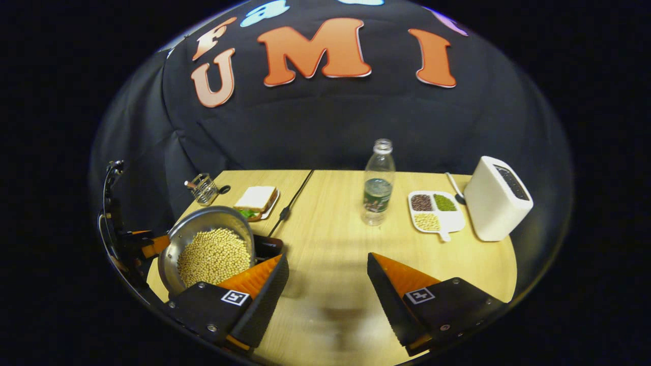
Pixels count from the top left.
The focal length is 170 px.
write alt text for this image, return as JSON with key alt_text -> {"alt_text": "Fisheye view past two black and orange gripper fingers of a table with a metal pot, a sandwich, a plastic bottle and a divided tray"}
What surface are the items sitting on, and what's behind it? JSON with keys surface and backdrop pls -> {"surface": "light wood-look tabletop", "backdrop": "dark cloth with colorful letters"}
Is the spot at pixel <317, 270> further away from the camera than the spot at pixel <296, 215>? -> no
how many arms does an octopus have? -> An octopus has eight arms.
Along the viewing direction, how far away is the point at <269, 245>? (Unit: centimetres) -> around 33.0 cm
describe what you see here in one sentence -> A gripper's two fingers face a light wooden table holding a metal pot of yellowish beans, a sandwich, a clear bottle, a white divided tray and a white box-shaped appliance, with large letters on a dark cloth behind.
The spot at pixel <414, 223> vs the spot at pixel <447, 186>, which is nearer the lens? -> the spot at pixel <414, 223>
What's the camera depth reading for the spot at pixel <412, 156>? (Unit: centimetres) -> around 55.9 cm
